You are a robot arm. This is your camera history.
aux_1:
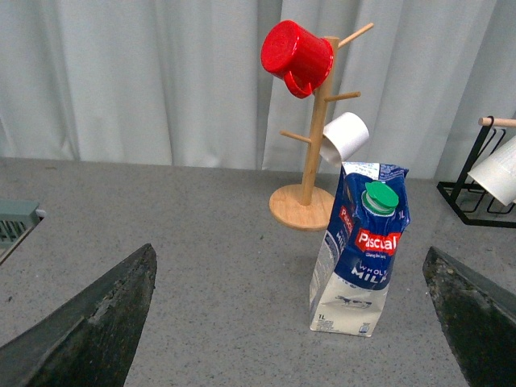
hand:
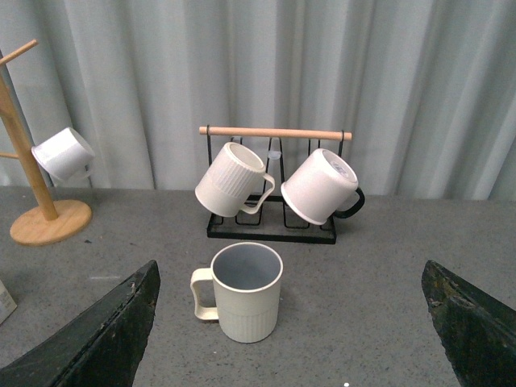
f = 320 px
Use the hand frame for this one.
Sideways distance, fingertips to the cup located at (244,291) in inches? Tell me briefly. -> Estimate: 0.9 in to the left.
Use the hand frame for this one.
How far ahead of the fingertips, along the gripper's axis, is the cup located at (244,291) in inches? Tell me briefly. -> The cup located at (244,291): 6.6 in.
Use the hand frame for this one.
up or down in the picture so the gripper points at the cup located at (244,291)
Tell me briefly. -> In the picture, down.
